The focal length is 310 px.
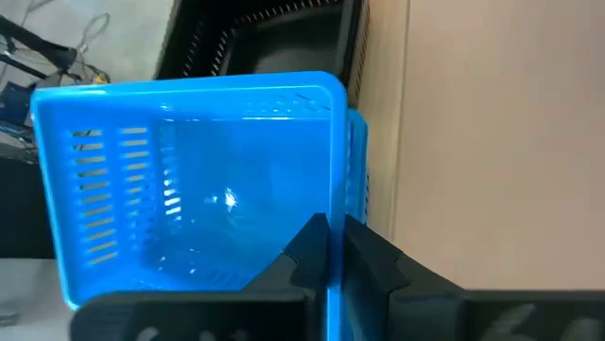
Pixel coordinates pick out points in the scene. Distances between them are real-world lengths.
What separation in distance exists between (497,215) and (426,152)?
9.2 centimetres

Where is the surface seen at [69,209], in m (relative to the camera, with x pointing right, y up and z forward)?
(-0.135, -0.021, 0.174)

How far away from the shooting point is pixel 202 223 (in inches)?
8.12

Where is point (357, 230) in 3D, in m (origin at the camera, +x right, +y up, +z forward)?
(0.015, -0.017, 0.090)

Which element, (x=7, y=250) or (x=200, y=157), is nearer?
(x=200, y=157)

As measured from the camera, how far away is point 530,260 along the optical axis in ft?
0.873

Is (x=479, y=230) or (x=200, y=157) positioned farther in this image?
(x=479, y=230)

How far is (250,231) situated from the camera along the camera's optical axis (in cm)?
19.2

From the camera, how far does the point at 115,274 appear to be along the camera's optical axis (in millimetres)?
192

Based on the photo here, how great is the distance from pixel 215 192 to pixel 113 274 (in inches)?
3.16

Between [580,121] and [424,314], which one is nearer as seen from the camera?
[424,314]

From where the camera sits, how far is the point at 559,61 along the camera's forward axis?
295mm

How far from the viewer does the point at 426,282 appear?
0.198 ft

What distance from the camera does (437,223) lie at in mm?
309

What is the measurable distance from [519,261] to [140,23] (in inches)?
119.33

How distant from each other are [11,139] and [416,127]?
3.445 m

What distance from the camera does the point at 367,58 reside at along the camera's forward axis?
0.741ft

